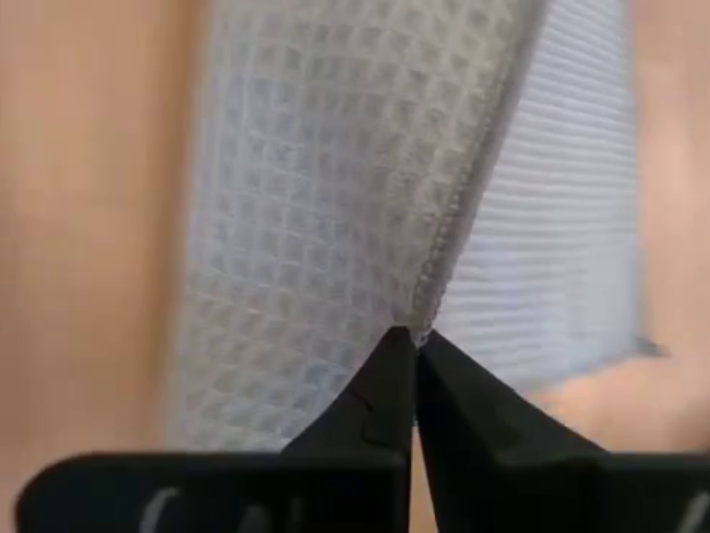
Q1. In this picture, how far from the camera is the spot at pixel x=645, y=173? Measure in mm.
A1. Somewhere near 333 mm.

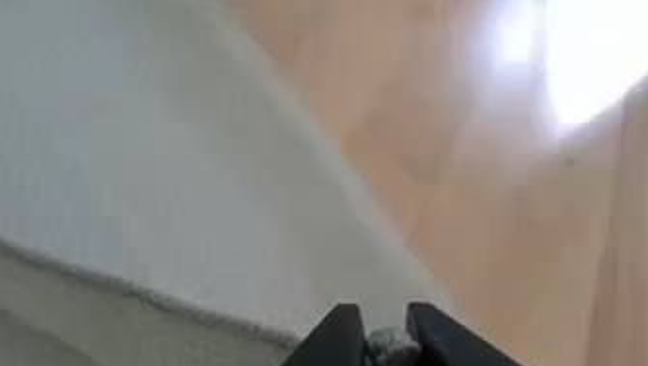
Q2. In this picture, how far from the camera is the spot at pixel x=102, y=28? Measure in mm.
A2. Somewhere near 271 mm.

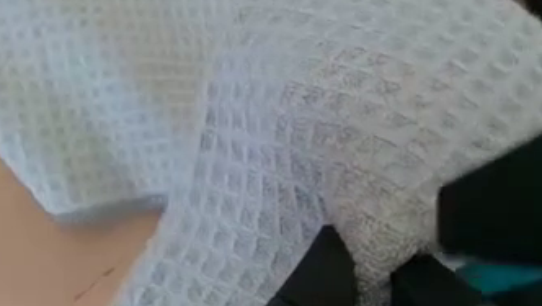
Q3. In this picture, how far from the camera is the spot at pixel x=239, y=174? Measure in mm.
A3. Somewhere near 121 mm.

